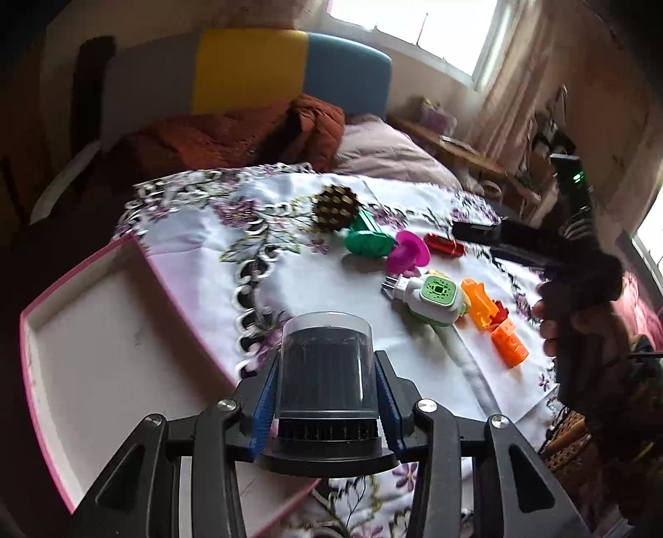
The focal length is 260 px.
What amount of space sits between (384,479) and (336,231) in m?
0.284

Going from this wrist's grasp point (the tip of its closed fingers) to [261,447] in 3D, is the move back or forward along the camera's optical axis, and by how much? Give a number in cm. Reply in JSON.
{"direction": "back", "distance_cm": 6.2}

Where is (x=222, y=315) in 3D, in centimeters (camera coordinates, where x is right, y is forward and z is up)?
(-9.6, 22.2, -2.5)

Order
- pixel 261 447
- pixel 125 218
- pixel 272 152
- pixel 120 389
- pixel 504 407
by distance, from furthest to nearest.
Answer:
pixel 272 152, pixel 125 218, pixel 504 407, pixel 120 389, pixel 261 447

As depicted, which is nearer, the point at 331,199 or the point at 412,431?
the point at 412,431

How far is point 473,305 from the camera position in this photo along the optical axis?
0.287 m

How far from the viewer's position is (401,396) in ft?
0.258

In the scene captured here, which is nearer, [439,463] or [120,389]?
[439,463]

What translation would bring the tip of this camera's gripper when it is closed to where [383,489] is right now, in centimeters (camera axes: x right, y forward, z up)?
(4.3, 1.3, -11.4)

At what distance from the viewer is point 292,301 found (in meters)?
0.239

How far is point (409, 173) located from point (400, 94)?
34.73 inches

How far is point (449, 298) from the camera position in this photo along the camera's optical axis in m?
0.234

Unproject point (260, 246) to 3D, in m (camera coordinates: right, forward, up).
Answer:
(-0.074, 0.280, 0.048)

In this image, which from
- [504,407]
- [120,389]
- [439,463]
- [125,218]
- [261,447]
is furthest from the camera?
[125,218]

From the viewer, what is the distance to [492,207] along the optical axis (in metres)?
0.589

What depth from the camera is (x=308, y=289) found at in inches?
10.01

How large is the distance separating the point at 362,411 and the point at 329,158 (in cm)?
63.7

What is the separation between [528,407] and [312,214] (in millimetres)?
385

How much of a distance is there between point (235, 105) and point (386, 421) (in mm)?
914

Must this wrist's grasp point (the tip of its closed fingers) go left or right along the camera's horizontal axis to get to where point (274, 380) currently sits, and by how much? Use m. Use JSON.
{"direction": "left", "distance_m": 0.020}

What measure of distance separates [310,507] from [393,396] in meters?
0.133

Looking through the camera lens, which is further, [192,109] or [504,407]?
[192,109]

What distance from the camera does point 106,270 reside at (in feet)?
0.669

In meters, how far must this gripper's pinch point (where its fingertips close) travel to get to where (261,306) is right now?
0.119

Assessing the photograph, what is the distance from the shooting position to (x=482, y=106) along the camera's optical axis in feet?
3.438

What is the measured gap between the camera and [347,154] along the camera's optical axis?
1.985 feet

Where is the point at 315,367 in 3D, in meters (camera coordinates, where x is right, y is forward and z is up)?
(-0.004, 0.087, -0.028)
